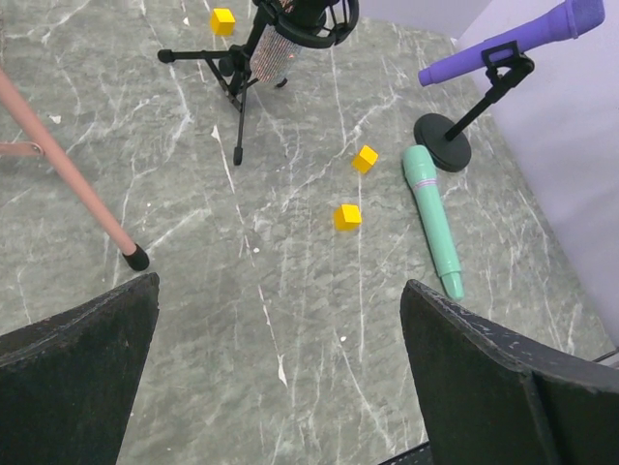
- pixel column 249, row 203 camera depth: 504 mm
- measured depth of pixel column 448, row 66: 618 mm
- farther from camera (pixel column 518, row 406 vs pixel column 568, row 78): Pixel column 568, row 78
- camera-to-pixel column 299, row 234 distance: 519 mm
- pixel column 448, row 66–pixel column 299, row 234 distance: 342 mm
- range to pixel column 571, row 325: 683 mm
